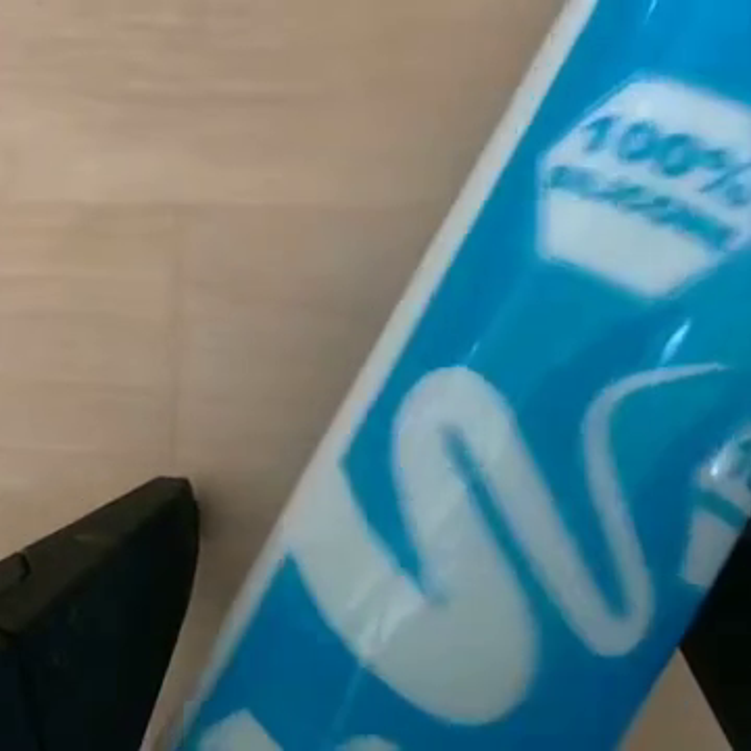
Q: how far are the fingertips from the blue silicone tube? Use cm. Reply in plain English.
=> approx 4.4 cm
